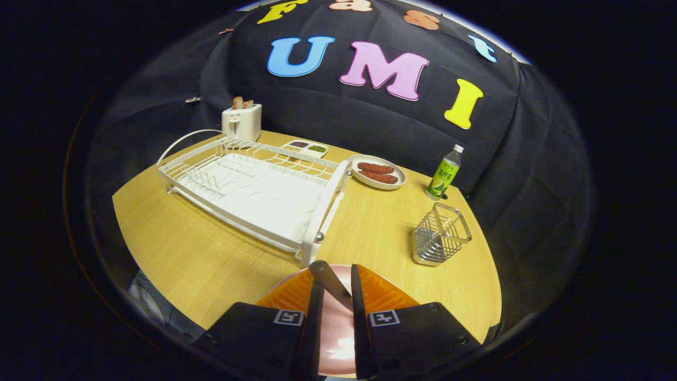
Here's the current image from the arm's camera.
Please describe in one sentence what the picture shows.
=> A gripper holds a pink, rounded item in front of a table bearing a dish rack, a toaster, a plate of reddish-brown food, a bottle and a metal wire basket, with colourful letters on a dark curtain behind.
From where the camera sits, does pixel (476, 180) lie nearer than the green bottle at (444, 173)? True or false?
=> False
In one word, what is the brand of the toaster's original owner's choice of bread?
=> Unknown
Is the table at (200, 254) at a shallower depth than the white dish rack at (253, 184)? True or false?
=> True
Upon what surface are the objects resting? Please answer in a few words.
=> A light wooden table
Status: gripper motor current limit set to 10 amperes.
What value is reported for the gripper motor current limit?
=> The current limit is reported as 10 amperes.
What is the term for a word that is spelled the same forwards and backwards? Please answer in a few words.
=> A palindrome
